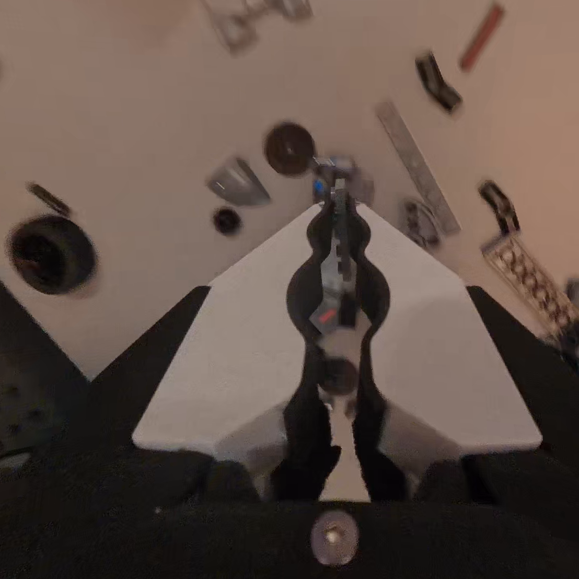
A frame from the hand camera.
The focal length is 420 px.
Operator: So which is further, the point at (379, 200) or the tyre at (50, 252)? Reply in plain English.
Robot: Between the point at (379, 200) and the tyre at (50, 252), the object deeper in the scene is the tyre at (50, 252).
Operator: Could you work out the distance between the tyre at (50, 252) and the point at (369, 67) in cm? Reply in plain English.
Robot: The real-world distance between the tyre at (50, 252) and the point at (369, 67) is approximately 19.0 cm.
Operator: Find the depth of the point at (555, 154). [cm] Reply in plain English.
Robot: The z-distance from the camera to the point at (555, 154) is 15.6 cm.
